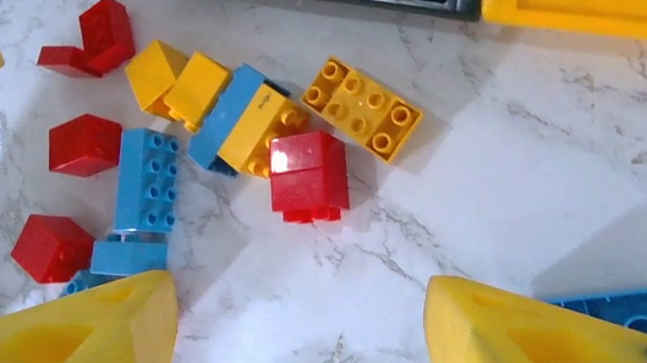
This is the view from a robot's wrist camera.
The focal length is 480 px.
Does nudging the yellow brick at (272, 115) on its right side, as the camera sees it, move it farther or closer, relative to the blue brick at (147, 157)? -> closer
Suppose an object were set at the exact midpoint of the yellow brick at (272, 115) and the blue brick at (147, 157). Would it show up left of the yellow brick at (272, 115) in the image? -> yes
To extend this photo's scene beyond the blue lego at (122, 254), continuing away from the gripper, should I add canvas on the right or left edge? -> left
To hold on to the blue lego at (122, 254) for as long as possible while panning, which way should the camera go, left or right? -> left
